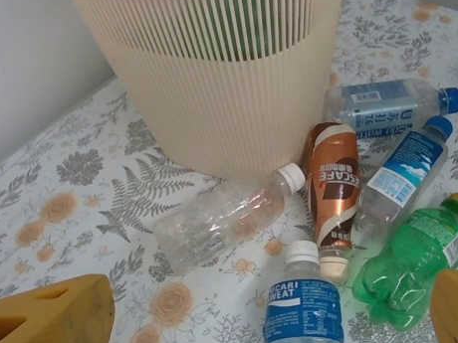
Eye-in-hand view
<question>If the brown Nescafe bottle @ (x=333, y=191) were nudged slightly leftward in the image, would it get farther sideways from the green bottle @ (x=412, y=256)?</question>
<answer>yes</answer>
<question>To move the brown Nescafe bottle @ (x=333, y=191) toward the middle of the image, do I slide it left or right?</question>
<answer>left</answer>
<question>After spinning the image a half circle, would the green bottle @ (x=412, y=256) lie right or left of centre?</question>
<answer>left</answer>
